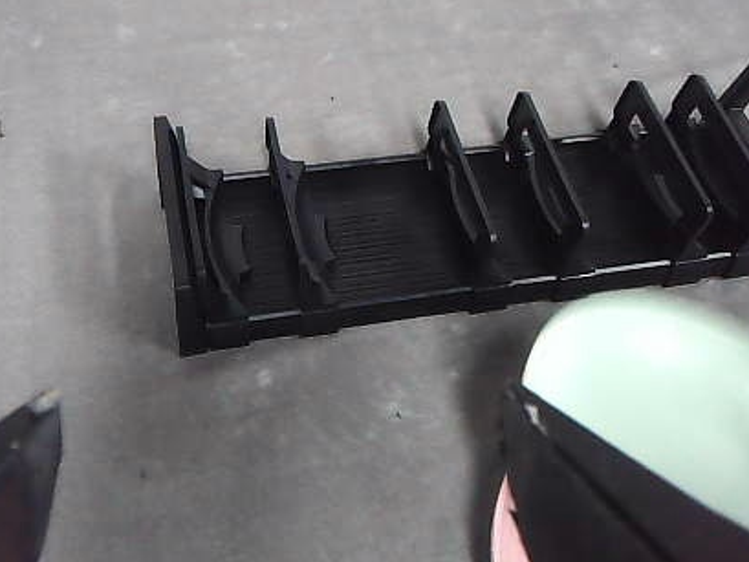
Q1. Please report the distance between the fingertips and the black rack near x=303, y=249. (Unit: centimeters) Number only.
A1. 35.4

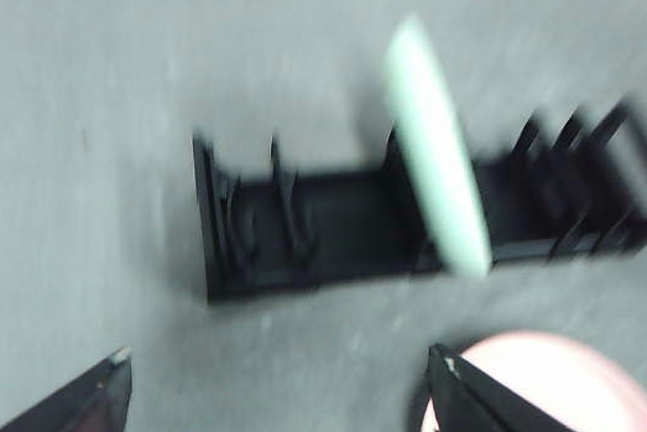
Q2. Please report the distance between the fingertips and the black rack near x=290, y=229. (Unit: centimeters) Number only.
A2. 34.7

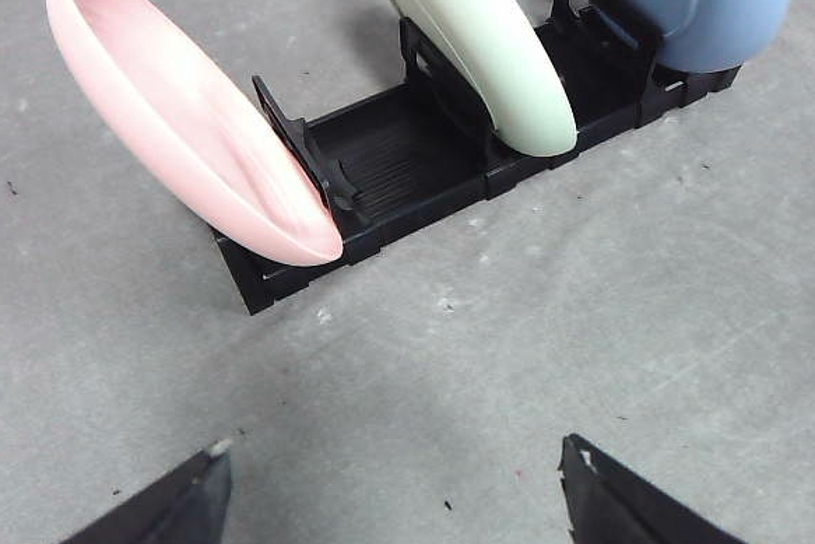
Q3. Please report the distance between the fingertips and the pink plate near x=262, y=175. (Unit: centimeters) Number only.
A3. 28.5

